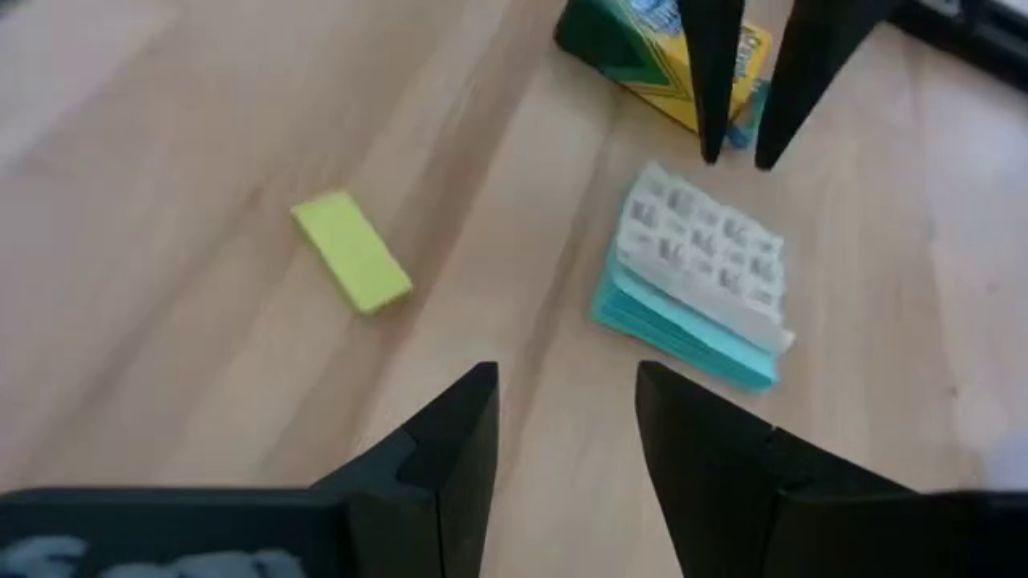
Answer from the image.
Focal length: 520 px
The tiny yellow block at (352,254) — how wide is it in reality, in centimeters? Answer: 2.1 cm
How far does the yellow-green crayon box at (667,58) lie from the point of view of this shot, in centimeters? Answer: 24.6 cm
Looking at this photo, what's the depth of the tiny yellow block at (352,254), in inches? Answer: 7.0 in
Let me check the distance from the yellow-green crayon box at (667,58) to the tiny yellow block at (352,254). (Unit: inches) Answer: 6.9 in
